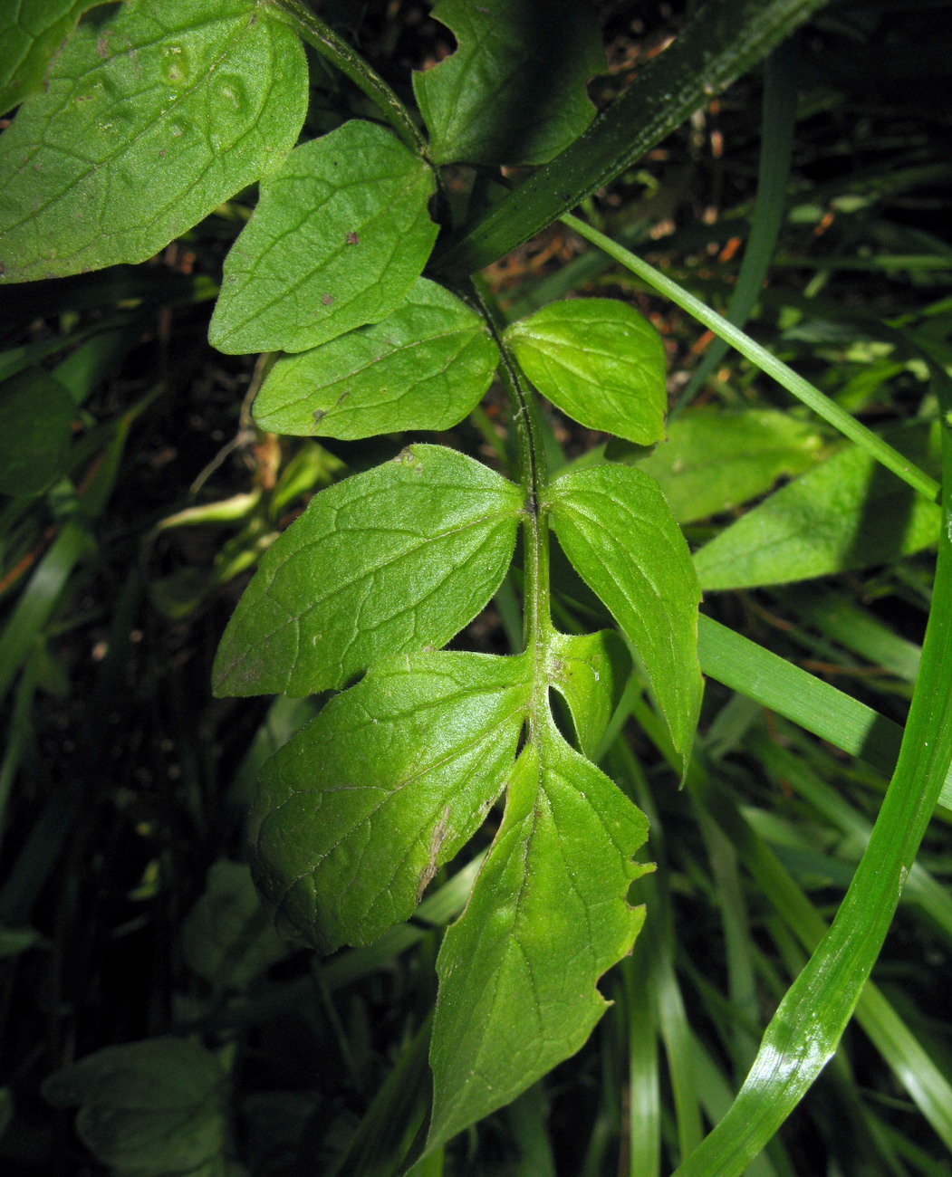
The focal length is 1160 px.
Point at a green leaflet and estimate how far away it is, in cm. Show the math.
Position in the image: (533, 933)
Edge pixels: (435, 1145), (591, 764)
Size in pixels = √((591 - 435)² + (1145 - 764)²) = 412 px
Real size ≈ 4.6 cm
Distance from the camera = focal length · real size / size in pixels = 1160 · 4.6 / 412 = 13.0 cm
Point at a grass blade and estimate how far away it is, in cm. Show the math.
Position in the image: (764, 361)
Edge pixels: (566, 216), (937, 492)
Size in pixels = √((937 - 566)² + (492 - 216)²) = 462 px
Real size ≈ 6.3 cm
Distance from the camera = focal length · real size / size in pixels = 1160 · 6.3 / 462 = 15.8 cm
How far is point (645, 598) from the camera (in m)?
0.137
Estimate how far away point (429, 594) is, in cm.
13.9
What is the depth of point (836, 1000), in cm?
13.6
